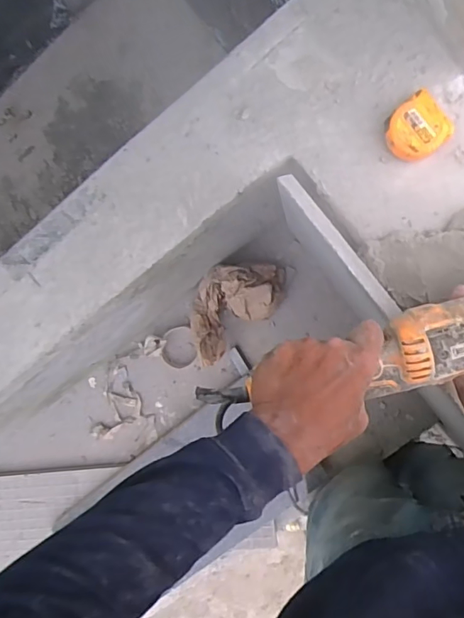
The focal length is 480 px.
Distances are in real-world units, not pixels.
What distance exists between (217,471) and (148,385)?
0.63m

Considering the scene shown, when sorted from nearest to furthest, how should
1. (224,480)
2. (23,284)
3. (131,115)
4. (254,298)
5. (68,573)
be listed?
(68,573), (224,480), (23,284), (254,298), (131,115)

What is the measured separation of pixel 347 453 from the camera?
0.88m

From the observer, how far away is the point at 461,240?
1.602 feet

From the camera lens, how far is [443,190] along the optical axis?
514mm

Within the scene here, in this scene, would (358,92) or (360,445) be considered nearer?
(358,92)

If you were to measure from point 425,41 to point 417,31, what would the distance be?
1.4 cm

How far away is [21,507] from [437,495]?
78.4 cm

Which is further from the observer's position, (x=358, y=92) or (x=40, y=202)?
(x=40, y=202)

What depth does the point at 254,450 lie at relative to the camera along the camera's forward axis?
34.0 cm

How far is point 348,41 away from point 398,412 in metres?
0.62

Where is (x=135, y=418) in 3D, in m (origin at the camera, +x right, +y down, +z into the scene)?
(-0.191, 0.217, 0.939)

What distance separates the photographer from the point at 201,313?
2.802 ft

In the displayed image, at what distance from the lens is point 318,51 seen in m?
0.52

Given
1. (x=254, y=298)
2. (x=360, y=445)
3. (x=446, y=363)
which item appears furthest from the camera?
(x=360, y=445)

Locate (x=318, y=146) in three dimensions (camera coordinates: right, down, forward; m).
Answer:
(0.096, -0.180, 0.527)

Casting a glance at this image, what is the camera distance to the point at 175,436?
93.2 cm

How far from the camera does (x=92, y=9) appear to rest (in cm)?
165.9

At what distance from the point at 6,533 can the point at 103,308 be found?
0.66 meters

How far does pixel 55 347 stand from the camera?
23.42 inches

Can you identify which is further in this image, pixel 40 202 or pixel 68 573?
pixel 40 202

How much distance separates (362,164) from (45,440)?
86.2 cm

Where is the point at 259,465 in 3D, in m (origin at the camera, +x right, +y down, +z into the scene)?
(0.020, 0.110, 0.334)
